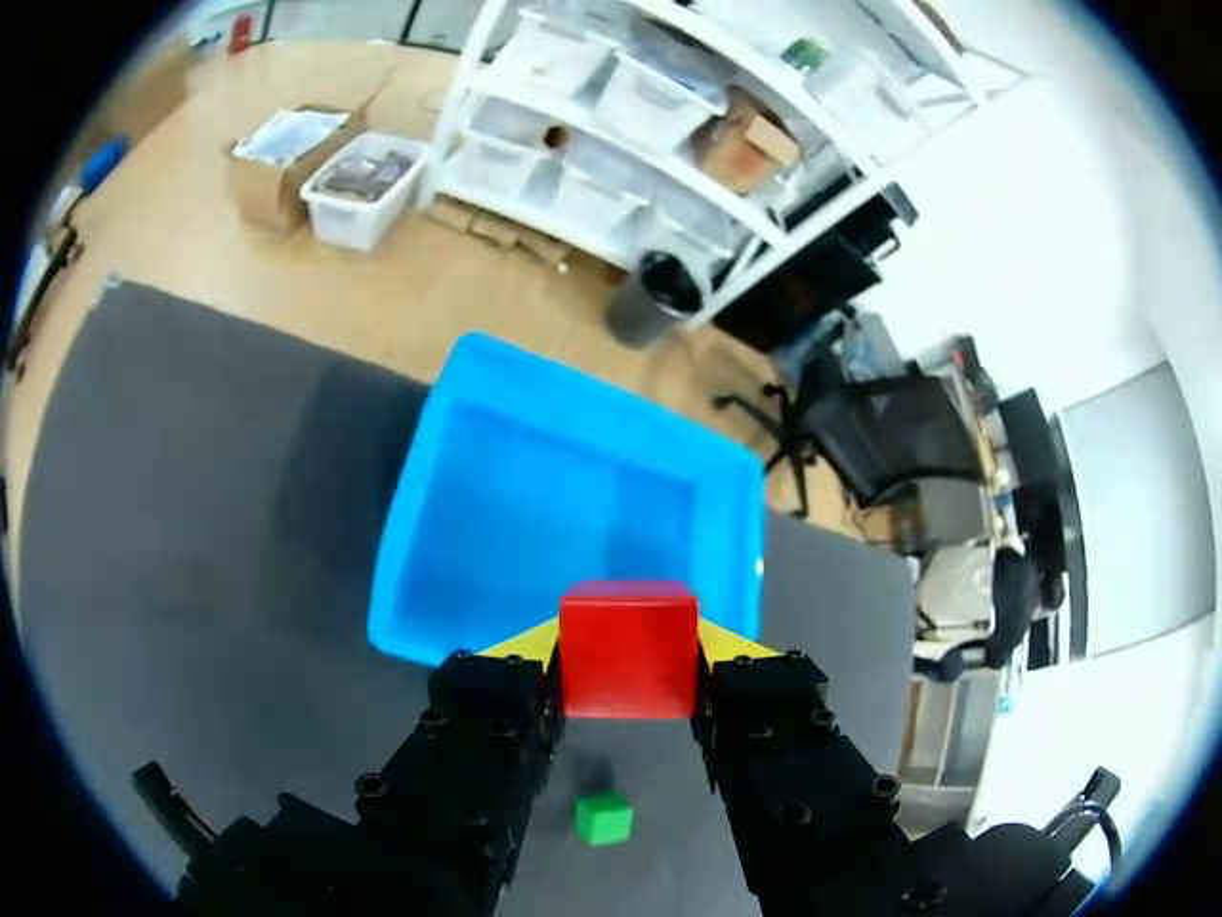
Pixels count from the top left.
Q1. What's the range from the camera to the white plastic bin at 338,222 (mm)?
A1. 797 mm

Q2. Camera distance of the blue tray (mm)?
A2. 267 mm

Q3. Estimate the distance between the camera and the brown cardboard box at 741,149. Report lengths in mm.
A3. 801 mm

